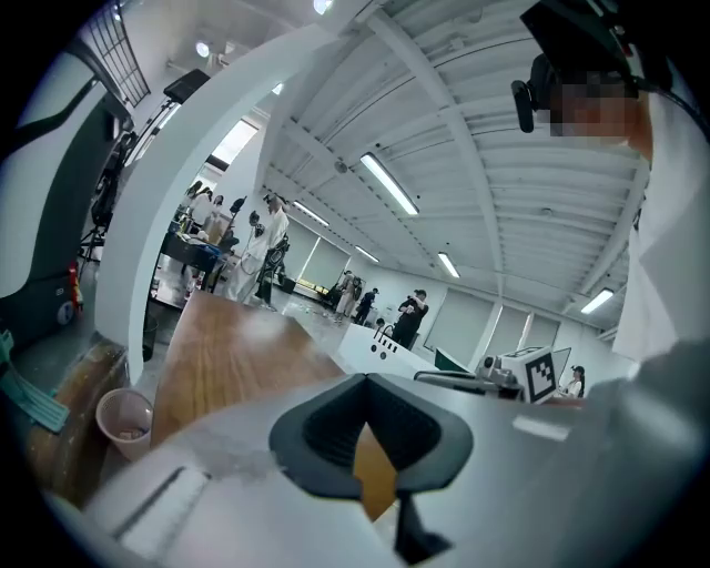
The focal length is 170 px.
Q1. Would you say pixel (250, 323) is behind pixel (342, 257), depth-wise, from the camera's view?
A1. No.

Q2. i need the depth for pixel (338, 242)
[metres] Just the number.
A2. 4.69

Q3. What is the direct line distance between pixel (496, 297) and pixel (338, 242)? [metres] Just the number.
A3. 4.44

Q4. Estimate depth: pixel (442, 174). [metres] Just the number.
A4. 1.79

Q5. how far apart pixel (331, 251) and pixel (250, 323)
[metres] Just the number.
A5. 4.29

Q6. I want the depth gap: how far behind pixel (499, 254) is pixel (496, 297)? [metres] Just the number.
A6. 1.11

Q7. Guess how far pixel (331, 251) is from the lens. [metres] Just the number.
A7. 4.75

